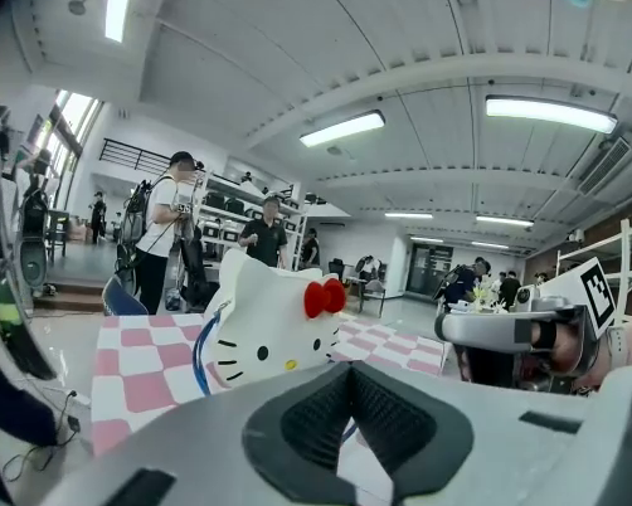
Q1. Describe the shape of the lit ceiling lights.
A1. They are long, narrow rectangles.

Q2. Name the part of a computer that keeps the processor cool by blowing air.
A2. the fan

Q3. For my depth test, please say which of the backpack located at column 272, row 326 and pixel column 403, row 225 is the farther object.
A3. Pixel column 403, row 225.

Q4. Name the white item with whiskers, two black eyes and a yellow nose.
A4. a Hello Kitty bag

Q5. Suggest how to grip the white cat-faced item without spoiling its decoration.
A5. Hold it gently by the edge, away from the bow.

